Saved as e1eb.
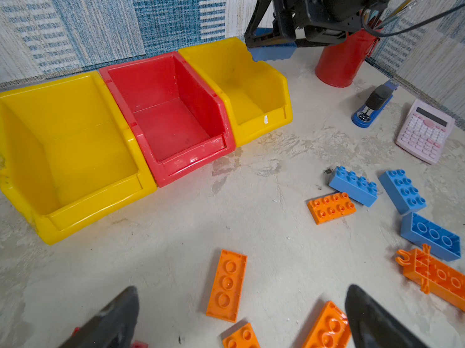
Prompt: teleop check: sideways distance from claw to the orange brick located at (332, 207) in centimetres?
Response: 13.2 centimeters to the right.

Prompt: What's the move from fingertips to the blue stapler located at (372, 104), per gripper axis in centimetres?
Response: 24.6 centimeters to the right, then 2.1 centimeters up, then 33.4 centimeters forward.

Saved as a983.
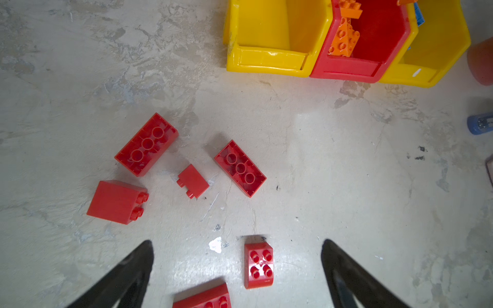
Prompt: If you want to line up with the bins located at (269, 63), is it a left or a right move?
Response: Right.

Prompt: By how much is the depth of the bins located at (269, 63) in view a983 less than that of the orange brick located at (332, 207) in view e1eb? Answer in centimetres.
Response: 7.5 centimeters.

